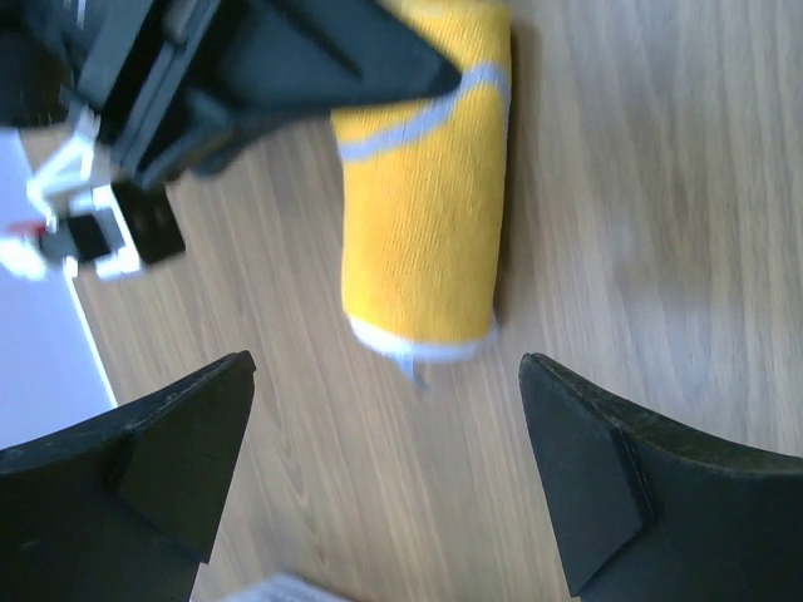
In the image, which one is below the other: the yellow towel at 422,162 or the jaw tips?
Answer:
The jaw tips.
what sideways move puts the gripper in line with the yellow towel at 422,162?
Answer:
Right: 1.2 cm.
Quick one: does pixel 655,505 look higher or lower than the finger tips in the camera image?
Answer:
Lower.
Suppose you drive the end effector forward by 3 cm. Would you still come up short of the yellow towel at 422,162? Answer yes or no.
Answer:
Yes.
